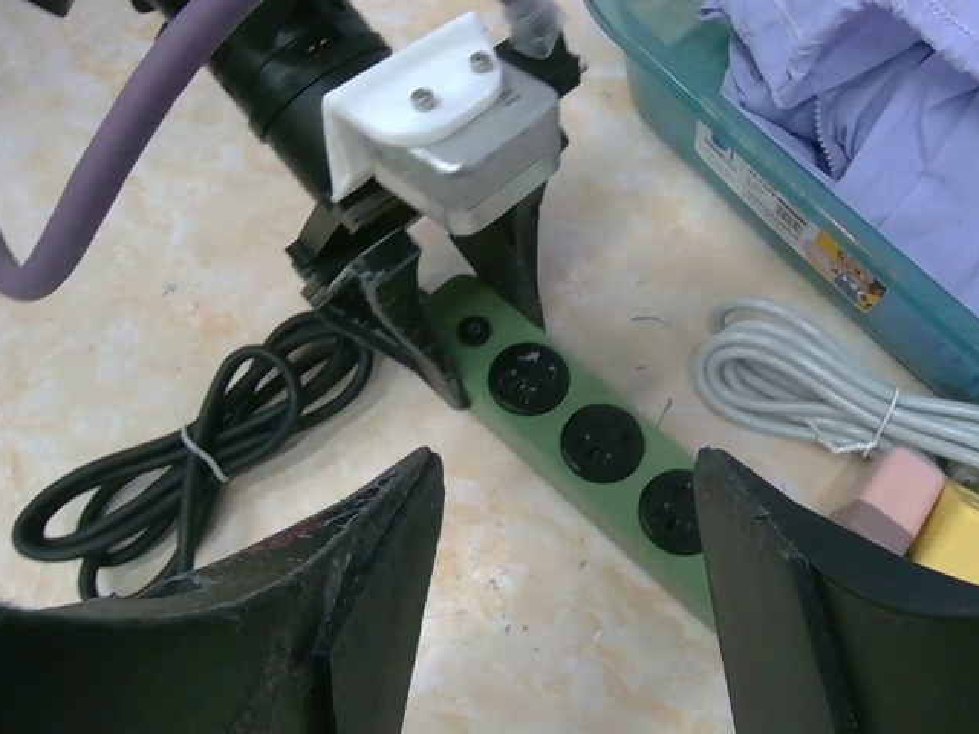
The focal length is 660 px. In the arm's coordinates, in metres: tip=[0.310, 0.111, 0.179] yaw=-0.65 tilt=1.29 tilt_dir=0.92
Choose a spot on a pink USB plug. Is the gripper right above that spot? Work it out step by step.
Pink USB plug: at (889, 508)
Going straight down, the gripper lands at: (572, 566)
Offset right in the image ≈ 0.131 m
Offset up in the image ≈ 0.017 m
Image right, in the arm's axes = (cos(yaw), sin(yaw)) = (cos(-0.65), sin(-0.65)) = (0.796, -0.605)
Image up, in the arm's axes = (-sin(yaw), cos(yaw)) = (0.605, 0.796)
Move = offset right × image right + offset up × image up = 0.131 × (0.796, -0.605) + 0.017 × (0.605, 0.796) = (0.115, -0.066) m
Goal = tip + move = (0.310, 0.111) + (0.115, -0.066) = (0.425, 0.045) m
Distance to move = √(0.115² + (-0.066)²) = 0.133 m
Lined up (within 0.02 m)? 0.133 ≥ 0.02, so no
